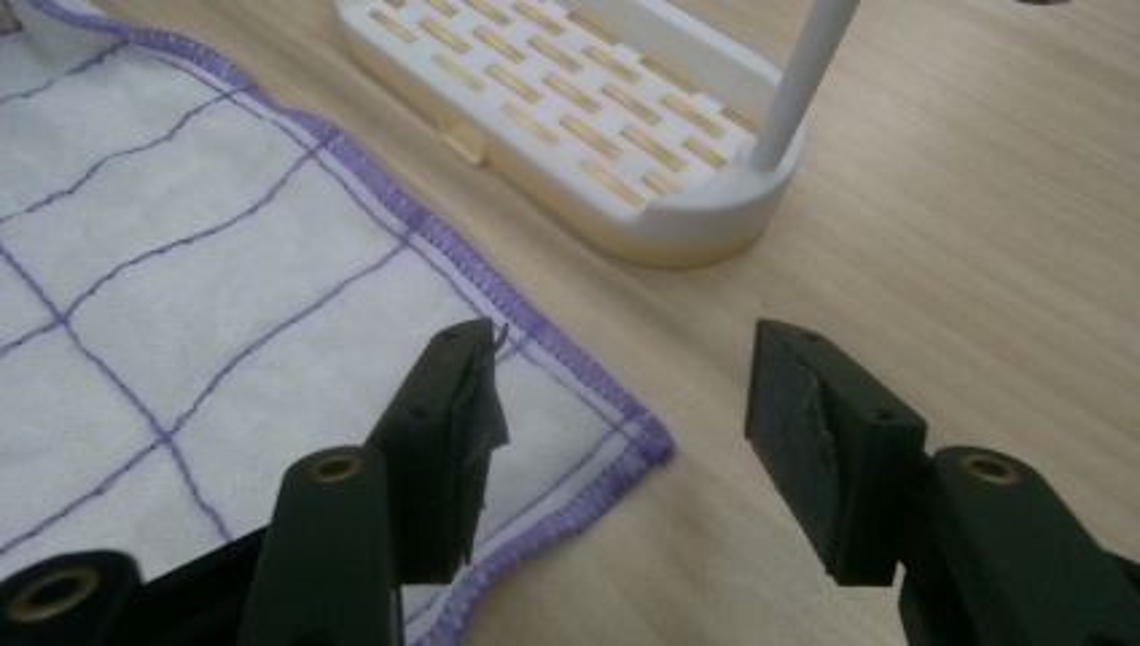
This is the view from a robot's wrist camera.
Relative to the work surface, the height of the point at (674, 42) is 2.0 centimeters.
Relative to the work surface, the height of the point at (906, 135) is 0.0 centimeters.
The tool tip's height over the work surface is 3.6 centimeters.
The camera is 13.9 centimeters above the work surface.
